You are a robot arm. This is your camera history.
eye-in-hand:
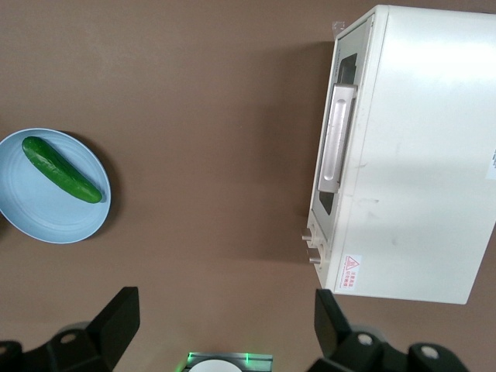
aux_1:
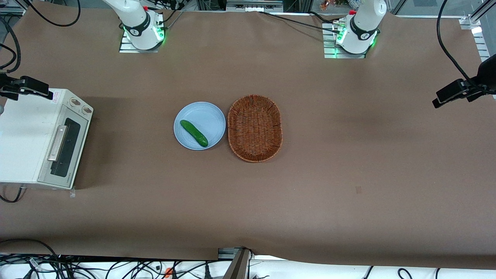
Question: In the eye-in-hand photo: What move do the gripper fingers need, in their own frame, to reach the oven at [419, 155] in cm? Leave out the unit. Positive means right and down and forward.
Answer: 20.6, -6.4, 20.5

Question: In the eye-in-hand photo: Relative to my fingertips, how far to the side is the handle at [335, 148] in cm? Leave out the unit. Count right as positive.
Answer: 11.1

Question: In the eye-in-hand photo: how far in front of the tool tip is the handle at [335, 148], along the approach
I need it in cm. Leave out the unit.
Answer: 22.2

